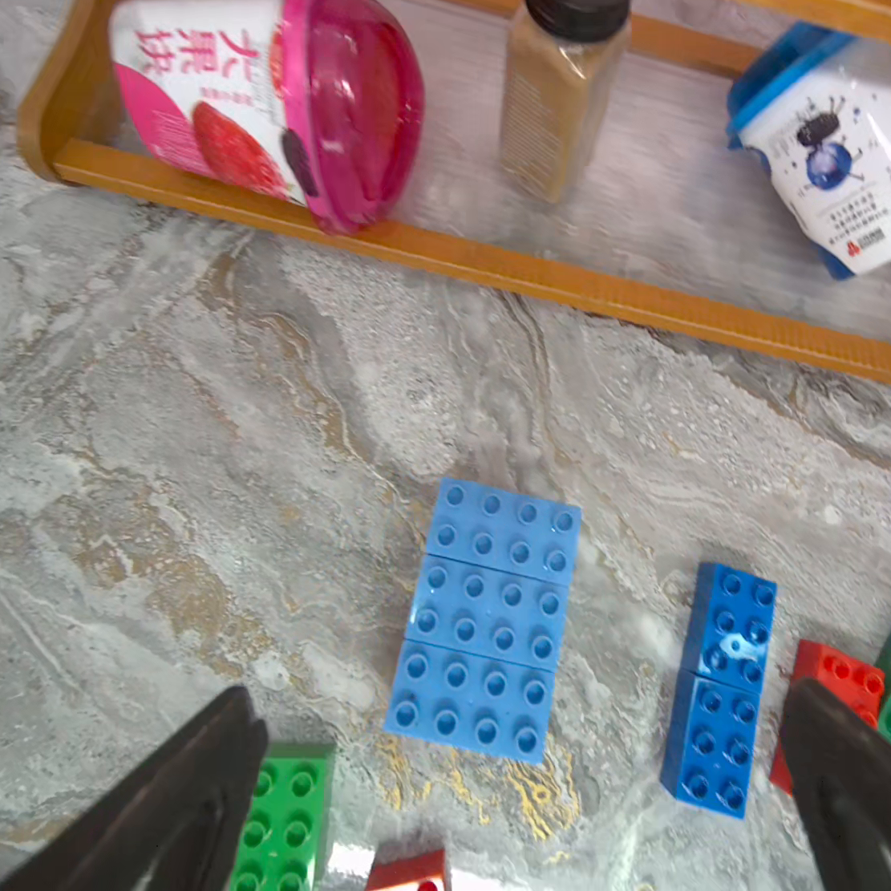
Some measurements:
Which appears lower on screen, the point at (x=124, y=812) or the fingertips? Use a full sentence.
In the photo, the point at (x=124, y=812) appears lower than the fingertips.

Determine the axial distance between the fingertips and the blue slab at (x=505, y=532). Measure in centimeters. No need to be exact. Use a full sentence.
The blue slab at (x=505, y=532) lies ahead of the gripper tips, along the gripper axis, by 12 cm.

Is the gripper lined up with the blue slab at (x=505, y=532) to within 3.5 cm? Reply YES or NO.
NO.

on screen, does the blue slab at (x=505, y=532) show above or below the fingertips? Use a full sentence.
In the photo, the blue slab at (x=505, y=532) is above the fingertips.

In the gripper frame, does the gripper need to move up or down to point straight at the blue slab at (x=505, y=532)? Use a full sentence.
For pointing at the blue slab at (x=505, y=532), the required vertical shift in the gripper's own frame is down.

